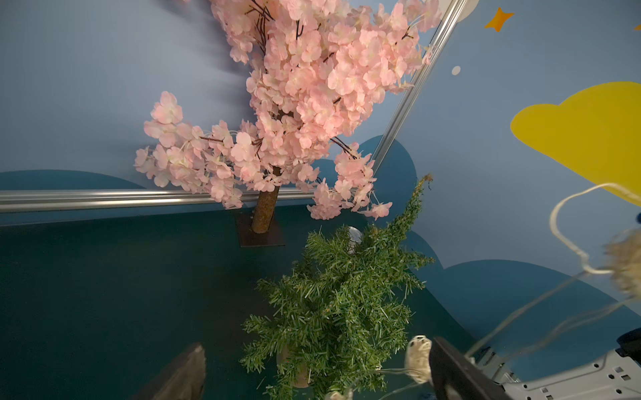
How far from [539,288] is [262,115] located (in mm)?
834

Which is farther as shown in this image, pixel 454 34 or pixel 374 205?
pixel 454 34

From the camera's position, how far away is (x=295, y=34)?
379 mm

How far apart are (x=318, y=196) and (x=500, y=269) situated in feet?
2.059

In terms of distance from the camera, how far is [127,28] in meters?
0.385

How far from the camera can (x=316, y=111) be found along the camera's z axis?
0.404 metres

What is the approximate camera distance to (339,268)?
307 millimetres

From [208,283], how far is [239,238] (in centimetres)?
15.2

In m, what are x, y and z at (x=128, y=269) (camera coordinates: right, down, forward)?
(-0.407, 0.107, 0.484)

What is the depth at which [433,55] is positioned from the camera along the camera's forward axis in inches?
28.66

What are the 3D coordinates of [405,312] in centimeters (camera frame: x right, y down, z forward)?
(13.8, 13.9, 34.7)

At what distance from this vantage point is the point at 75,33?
363mm

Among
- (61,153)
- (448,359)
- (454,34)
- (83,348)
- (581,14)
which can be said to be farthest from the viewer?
(454,34)

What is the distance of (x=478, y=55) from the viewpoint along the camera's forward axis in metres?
0.657

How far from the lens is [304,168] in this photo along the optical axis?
53.0 centimetres

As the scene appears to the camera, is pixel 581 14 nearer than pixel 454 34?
Yes

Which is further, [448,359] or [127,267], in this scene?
[127,267]

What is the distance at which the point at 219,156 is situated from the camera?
34.1 cm

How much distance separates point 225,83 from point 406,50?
0.382 m

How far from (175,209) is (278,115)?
0.393 metres

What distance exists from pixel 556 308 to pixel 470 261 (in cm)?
21.7

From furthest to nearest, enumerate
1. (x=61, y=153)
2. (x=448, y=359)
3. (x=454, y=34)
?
(x=454, y=34) → (x=61, y=153) → (x=448, y=359)

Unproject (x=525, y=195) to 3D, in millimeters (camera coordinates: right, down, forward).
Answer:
(578, -53, 619)
